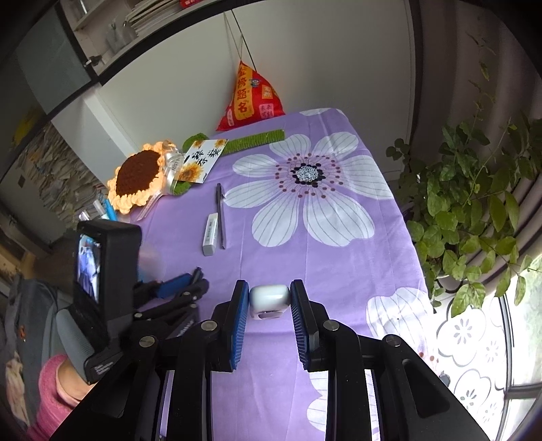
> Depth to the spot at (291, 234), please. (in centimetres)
Roughly 25.6 cm.
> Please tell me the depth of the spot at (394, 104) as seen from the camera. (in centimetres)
Roughly 54.3 cm.
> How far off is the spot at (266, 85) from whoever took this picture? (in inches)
Roughly 17.3 in.
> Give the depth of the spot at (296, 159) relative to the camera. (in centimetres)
Roughly 33.0 cm.
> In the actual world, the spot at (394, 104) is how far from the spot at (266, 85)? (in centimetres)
Roughly 47.4 cm.
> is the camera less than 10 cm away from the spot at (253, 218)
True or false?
False.
